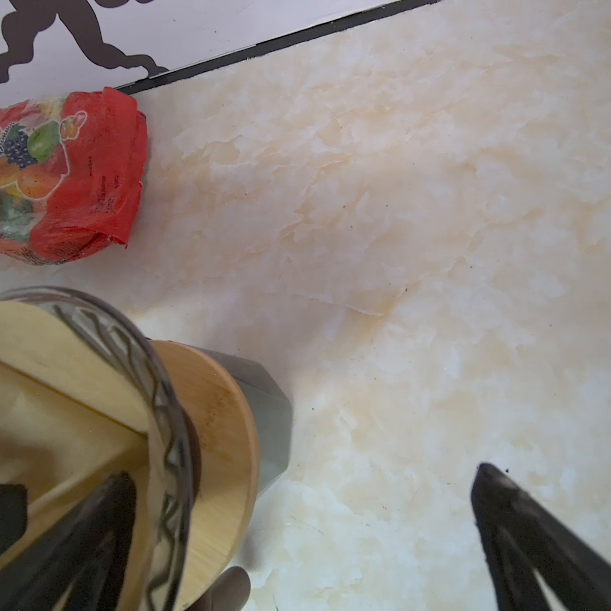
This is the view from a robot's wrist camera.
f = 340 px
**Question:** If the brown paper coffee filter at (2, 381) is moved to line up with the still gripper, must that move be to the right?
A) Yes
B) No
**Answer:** A

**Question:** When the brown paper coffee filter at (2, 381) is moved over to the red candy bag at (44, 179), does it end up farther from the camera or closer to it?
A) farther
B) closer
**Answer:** A

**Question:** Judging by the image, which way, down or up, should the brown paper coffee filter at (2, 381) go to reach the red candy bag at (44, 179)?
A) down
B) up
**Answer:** B

